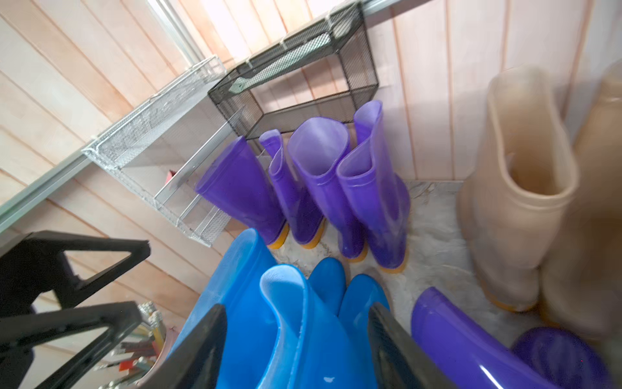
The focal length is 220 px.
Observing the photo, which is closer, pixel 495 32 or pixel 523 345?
pixel 523 345

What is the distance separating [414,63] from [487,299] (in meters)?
0.40

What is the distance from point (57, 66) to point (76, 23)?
0.10 metres

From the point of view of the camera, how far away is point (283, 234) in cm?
60.6

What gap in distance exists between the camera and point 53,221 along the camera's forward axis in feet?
1.42

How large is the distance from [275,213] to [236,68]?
34.6 cm

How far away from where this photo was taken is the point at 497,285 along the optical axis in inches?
11.73

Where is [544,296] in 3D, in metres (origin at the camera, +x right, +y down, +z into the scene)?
(0.313, 0.124, 0.276)

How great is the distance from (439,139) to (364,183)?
1.086 ft

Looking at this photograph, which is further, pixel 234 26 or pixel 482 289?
pixel 234 26

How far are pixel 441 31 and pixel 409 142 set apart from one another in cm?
21.4

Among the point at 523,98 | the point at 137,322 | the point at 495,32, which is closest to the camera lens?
the point at 137,322

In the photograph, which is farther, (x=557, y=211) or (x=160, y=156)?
(x=160, y=156)

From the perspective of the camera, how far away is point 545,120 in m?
0.19

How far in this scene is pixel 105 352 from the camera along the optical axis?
12.0 centimetres

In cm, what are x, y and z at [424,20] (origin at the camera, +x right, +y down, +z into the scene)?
(21.2, -26.8, 36.4)

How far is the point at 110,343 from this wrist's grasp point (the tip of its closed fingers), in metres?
0.11

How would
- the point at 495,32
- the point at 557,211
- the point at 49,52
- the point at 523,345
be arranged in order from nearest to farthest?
the point at 557,211, the point at 523,345, the point at 495,32, the point at 49,52

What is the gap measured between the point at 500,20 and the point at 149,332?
768 mm

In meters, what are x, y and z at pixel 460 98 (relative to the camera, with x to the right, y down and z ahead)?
(0.309, -0.167, 0.413)

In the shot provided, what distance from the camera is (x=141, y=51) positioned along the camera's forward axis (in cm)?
53.4

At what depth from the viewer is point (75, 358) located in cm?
11.2

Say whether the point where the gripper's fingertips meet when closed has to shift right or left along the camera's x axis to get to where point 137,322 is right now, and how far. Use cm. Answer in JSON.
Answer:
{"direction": "left", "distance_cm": 9.8}

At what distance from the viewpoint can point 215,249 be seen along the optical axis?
0.69 metres

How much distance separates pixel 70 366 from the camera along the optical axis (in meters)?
0.11

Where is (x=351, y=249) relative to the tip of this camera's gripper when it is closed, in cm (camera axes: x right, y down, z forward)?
(10.8, 6.0, 35.5)

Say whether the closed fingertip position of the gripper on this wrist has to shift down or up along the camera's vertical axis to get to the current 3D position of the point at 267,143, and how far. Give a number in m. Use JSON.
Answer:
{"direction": "up", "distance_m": 0.149}
